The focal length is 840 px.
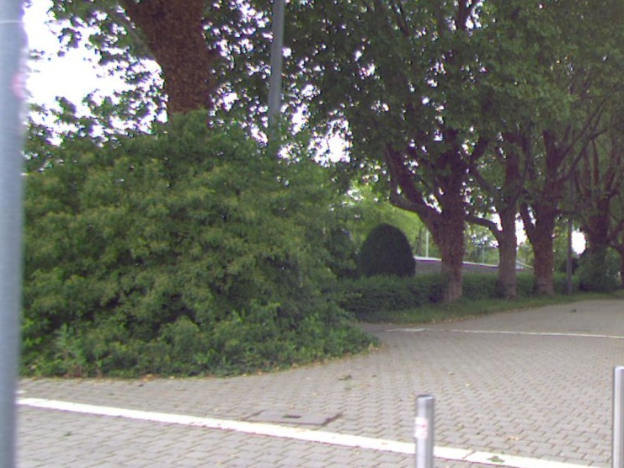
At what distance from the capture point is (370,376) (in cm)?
1023

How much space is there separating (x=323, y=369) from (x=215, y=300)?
6.04 ft

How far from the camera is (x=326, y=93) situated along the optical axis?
23.2m

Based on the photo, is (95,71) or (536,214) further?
(536,214)

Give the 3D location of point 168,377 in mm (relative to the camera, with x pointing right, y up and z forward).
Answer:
(-1678, -1668, 10398)

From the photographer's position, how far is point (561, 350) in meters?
13.1

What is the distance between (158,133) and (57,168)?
5.90ft

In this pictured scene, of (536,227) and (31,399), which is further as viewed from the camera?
(536,227)

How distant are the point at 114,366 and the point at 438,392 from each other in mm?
4074

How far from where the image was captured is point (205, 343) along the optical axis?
10699 millimetres

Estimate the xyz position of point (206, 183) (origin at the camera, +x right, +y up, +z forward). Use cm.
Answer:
(-137, 65, 1167)

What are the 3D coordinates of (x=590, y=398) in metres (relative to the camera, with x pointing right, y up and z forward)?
(2.99, -1.71, 8.61)

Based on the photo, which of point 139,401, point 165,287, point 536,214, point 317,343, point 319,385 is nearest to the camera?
point 139,401

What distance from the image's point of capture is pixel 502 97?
20670 mm

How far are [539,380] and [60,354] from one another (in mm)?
5714

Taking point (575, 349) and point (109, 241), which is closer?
point (109, 241)

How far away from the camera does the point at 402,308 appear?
25.0 m

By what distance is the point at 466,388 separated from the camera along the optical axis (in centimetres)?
921

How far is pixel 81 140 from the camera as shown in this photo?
14327mm

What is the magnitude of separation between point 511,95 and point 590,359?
11119mm

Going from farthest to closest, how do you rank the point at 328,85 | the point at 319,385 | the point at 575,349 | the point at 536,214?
1. the point at 536,214
2. the point at 328,85
3. the point at 575,349
4. the point at 319,385

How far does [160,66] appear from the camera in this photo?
15.5 metres

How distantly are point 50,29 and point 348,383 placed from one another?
7754mm
